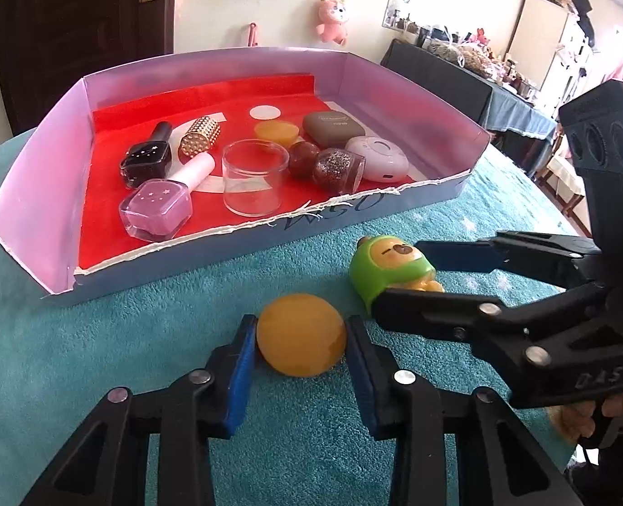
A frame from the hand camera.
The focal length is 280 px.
Q: How far into the scene is the surface at [171, 131], counting from the camera, in cm? Use a full sentence.
A: Looking through the camera, the surface at [171, 131] is about 20.4 cm away.
Q: How far into the scene is the surface at [304, 257], counting from the camera, in cm? Use a full sentence.
A: Looking through the camera, the surface at [304, 257] is about 15.6 cm away.
Q: How far into the scene is the surface at [163, 436], counting from the camera, in cm? Use a full sentence.
A: Looking through the camera, the surface at [163, 436] is about 5.0 cm away.
Q: How far into the scene is the surface at [367, 234], counting from the camera, in cm? Use a full sentence.
A: Looking through the camera, the surface at [367, 234] is about 17.7 cm away.
Q: How far into the scene is the surface at [321, 25], counting from the camera, in cm? Use a full sentence.
A: Looking through the camera, the surface at [321, 25] is about 93.2 cm away.
Q: How far into the scene is the surface at [97, 119], counting from the camera, in cm? Use a full sentence.
A: Looking through the camera, the surface at [97, 119] is about 19.1 cm away.
Q: Please tell me the depth of the surface at [164, 147] as seen from the camera. Use cm. Use a full sentence.
A: The estimated depth of the surface at [164, 147] from the camera is 17.2 cm.
